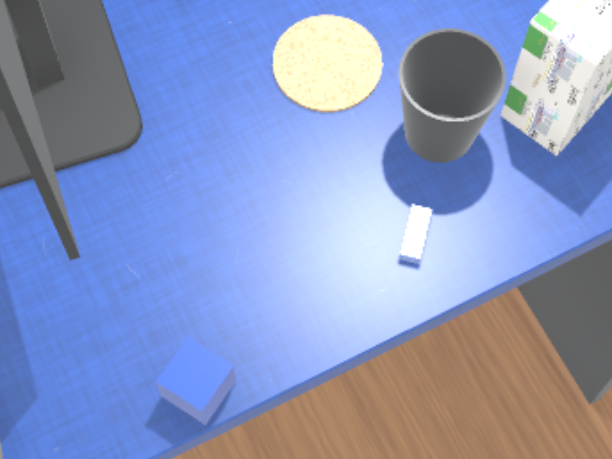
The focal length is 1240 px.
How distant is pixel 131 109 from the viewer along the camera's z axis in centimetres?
110.4

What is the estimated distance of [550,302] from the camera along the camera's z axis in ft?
6.129

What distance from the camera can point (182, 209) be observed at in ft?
3.535

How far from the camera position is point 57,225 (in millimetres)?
860

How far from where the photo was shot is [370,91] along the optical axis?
112.0cm

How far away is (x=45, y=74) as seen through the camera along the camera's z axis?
1.097 m

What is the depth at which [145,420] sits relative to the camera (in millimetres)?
1005

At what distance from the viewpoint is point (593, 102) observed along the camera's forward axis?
1070 millimetres

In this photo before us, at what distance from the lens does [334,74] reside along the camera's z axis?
3.698 ft
